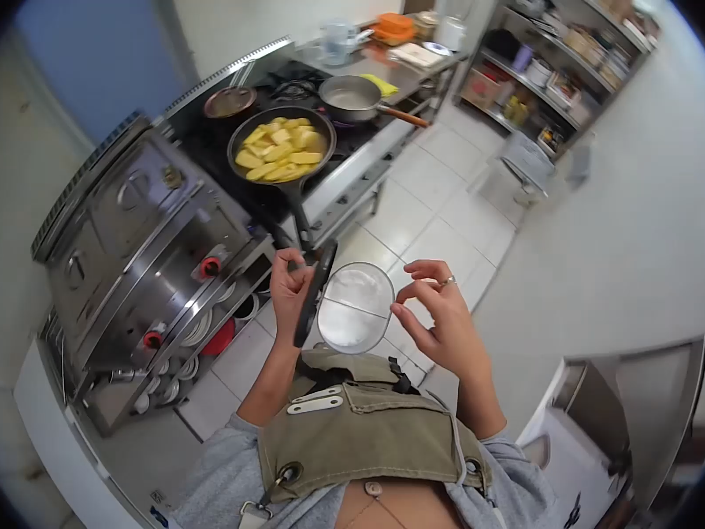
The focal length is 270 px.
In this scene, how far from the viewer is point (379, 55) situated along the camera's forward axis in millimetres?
1168

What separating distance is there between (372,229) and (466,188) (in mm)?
771

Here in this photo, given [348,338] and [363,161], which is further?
[363,161]

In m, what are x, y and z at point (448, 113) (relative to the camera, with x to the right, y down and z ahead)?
(0.811, -1.266, 1.905)

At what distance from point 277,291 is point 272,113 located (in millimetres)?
620

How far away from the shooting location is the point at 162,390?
2.822ft

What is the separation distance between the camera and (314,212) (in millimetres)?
748

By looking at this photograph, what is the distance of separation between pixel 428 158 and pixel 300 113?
1308 mm

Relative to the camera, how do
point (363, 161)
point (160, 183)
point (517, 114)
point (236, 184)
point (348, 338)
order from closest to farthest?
point (348, 338) < point (160, 183) < point (236, 184) < point (363, 161) < point (517, 114)

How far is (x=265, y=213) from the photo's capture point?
733 millimetres

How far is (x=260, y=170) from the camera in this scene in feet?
2.116

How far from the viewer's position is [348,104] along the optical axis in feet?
2.418

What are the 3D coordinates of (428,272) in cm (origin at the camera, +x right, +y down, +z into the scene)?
(8.8, 0.9, 30.6)

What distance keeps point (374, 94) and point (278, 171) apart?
0.420 meters

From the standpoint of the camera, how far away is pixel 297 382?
47.3 cm

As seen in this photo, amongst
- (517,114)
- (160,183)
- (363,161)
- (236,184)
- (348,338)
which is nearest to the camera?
(348,338)

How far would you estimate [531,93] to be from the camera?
1481mm

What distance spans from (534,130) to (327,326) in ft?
8.547

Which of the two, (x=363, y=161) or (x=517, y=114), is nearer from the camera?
(x=363, y=161)

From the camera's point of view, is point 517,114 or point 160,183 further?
point 517,114

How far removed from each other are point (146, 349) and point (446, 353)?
73.0 centimetres

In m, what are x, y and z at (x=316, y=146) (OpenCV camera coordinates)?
(-0.100, -0.325, 0.691)

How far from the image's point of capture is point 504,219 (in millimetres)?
1692
